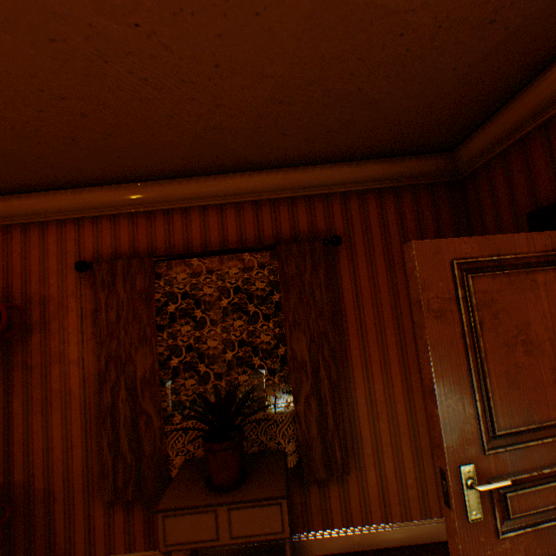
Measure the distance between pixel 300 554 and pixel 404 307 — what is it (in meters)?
2.17

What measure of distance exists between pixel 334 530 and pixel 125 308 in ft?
8.16

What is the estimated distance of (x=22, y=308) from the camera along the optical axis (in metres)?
2.24

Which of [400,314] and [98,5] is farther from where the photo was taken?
[400,314]

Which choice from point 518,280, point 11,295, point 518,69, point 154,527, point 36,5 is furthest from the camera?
point 11,295

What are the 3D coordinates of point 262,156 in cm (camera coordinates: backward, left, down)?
(-224, 12, -98)

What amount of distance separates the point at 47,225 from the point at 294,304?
2332mm

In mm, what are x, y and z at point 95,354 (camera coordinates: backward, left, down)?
(-2391, 1565, 661)

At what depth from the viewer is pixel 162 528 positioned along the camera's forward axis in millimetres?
1676

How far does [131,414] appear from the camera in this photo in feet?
7.34

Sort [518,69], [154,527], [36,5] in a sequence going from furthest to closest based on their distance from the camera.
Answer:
[154,527], [518,69], [36,5]

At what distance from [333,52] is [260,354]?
3678cm

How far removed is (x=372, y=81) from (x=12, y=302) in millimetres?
3265

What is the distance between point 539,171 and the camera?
181 centimetres

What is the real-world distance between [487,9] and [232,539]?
3037mm

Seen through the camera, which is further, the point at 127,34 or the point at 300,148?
the point at 300,148

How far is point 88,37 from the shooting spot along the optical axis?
117 cm

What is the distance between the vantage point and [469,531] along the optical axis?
4.10 feet

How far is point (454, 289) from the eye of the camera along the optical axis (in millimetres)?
1378

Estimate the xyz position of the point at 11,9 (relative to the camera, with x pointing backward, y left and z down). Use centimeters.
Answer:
(-104, 100, -101)

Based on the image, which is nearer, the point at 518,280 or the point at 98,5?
the point at 98,5

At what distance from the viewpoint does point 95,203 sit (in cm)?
247

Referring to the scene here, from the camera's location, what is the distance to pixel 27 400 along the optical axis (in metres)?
2.35
